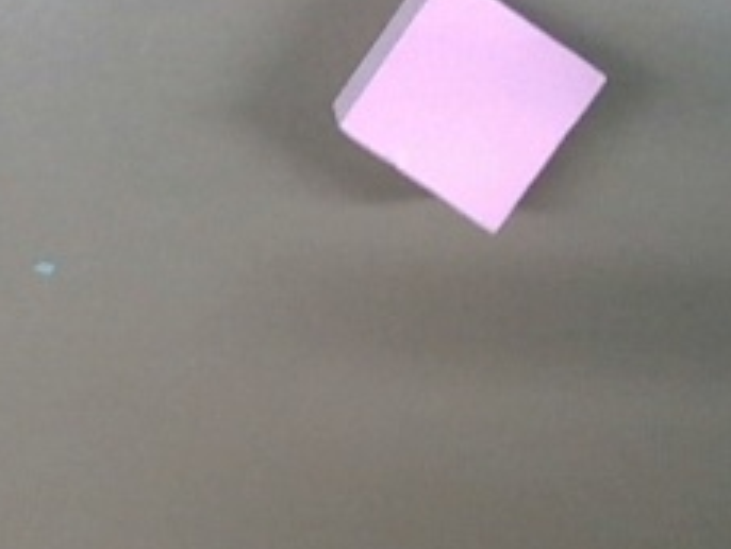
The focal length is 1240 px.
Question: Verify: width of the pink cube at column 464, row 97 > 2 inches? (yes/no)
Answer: yes

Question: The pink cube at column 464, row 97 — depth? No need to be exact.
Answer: Close to 15 inches.

